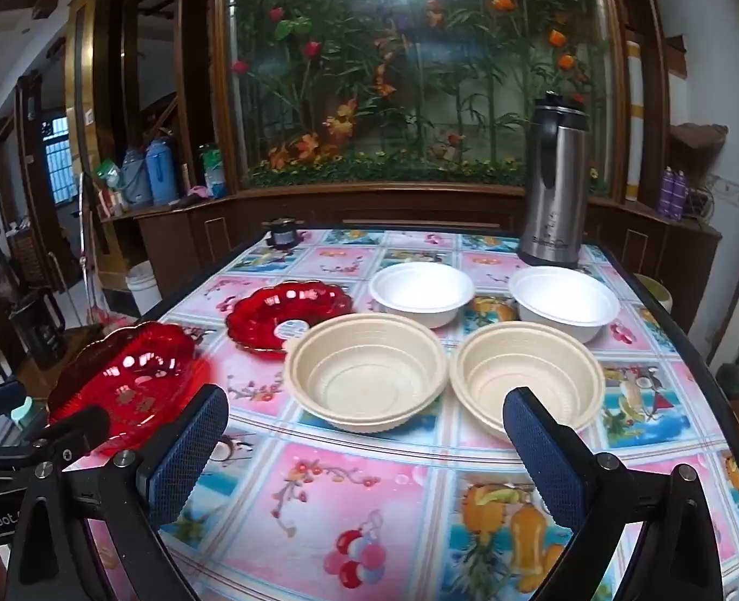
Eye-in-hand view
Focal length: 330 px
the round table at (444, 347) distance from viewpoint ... no round table in view
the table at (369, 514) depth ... 20.5 cm
